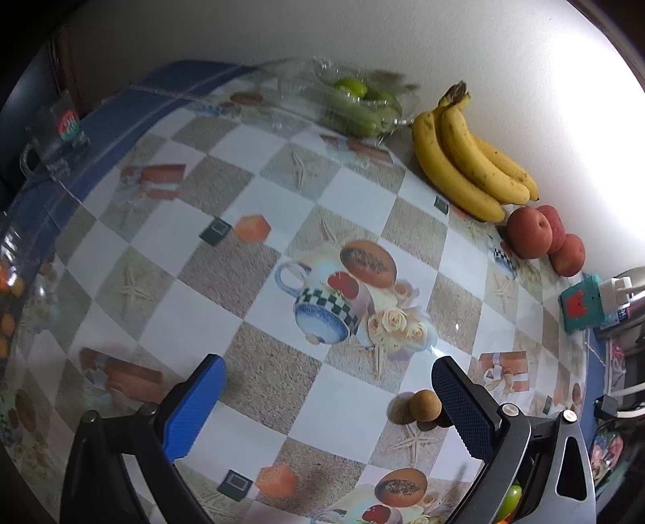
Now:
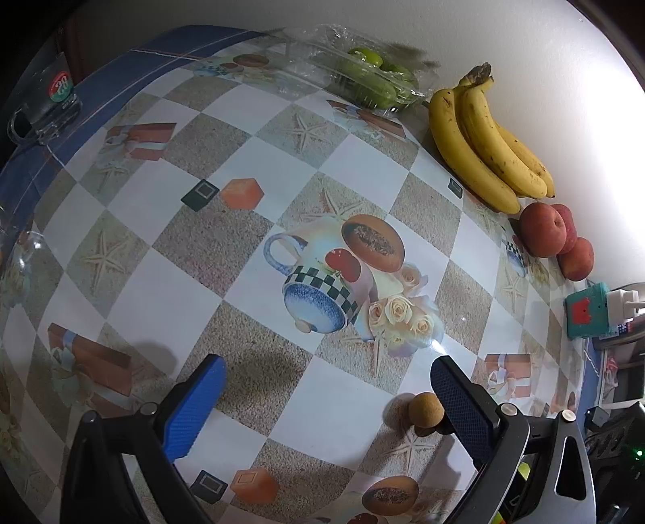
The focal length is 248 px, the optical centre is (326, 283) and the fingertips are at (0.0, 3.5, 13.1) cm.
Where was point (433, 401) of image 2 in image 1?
[431, 396]
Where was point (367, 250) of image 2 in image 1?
[363, 271]
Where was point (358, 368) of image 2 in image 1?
[362, 372]
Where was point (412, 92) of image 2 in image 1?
[394, 121]
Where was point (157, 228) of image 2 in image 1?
[179, 261]
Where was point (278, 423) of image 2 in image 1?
[295, 422]
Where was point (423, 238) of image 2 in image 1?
[412, 255]
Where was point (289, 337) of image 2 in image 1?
[301, 349]
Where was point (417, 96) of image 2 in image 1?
[399, 124]
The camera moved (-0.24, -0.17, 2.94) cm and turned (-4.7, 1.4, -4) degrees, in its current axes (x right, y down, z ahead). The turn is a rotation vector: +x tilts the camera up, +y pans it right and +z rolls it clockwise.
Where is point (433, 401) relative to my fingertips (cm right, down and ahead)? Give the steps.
Match in image 1: (431, 396)
Lens distortion: large, but it has little effect on this depth
With the camera's turn undone = (431, 396) rotated by (4.7, -1.4, 4) degrees = (413, 378)
Parallax in y = 378 − 401 = -23 px
Pixels from centre = 378 − 283 = 95 px
Depth = (focal length × move down − pixels from centre × move ahead) ÷ parallax = (248 × (-0.17) − 95 × 2.94) ÷ (-23) = (-42.16 − 279.3) ÷ (-23) = -321.46 ÷ (-23) = 14.0 cm
Right of the camera ≈ 7.1 cm
Down from the camera ≈ 7.8 cm
From the fingertips = (right, down, depth) − fingertips = (7.1, 7.8, 14.0) − (0.0, 3.5, 13.1) = (7.1, 4.3, 0.9) cm
If I closed now, would that point be between the fingertips? no
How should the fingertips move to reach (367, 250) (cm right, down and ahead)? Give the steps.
Match in image 1: (363, 271)
Lens distortion: small
With the camera's turn undone = (363, 271) rotated by (4.7, -1.4, 4) degrees = (359, 253)
Parallax in x = 359 − 367 = -8 px, too small to triangulate
Estimated depth ≈ 17.8 cm
Right of the camera = (x − centre x) × depth ÷ focal length = (367 − 326) × 17.8 ÷ 248 = 2.9 cm
Down from the camera = (y − centre y) × depth ÷ focal length = (250 − 283) × 17.8 ÷ 248 = -2.4 cm
From the fingertips = (right, down, depth) − fingertips = (2.9, -2.4, 17.8) − (0.0, 3.5, 13.1) = (2.9, -5.9, 4.7) cm
If I closed now, would that point be between the fingertips? no
